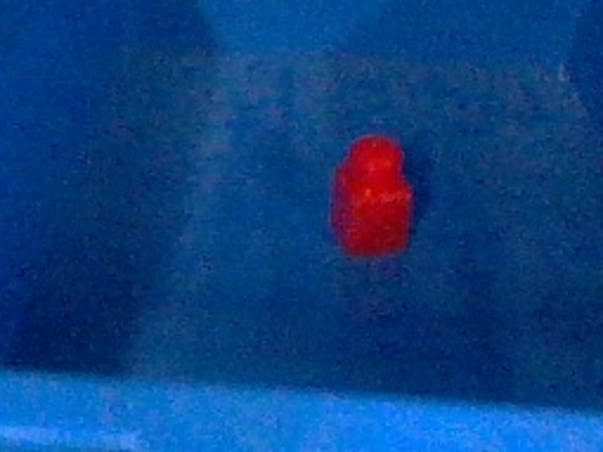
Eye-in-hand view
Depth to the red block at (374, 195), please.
Roughly 0.472 meters from the viewpoint.

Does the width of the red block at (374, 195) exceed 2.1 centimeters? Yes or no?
Yes

